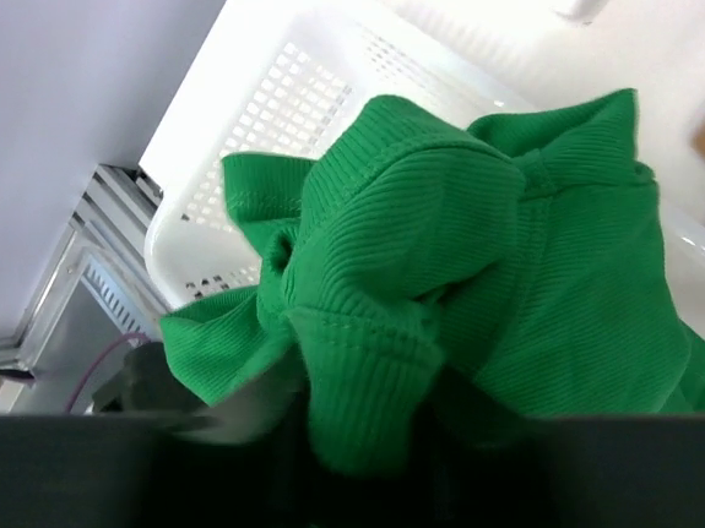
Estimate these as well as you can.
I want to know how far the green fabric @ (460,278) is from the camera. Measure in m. Maybe 0.11m.
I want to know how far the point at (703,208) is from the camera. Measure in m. Maybe 0.31m.
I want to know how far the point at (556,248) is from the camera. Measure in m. Maybe 0.13m.
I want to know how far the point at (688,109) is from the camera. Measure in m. Maybe 0.32m.
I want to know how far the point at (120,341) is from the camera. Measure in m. Maybe 0.56m.
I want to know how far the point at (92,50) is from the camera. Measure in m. Maybe 0.48m.
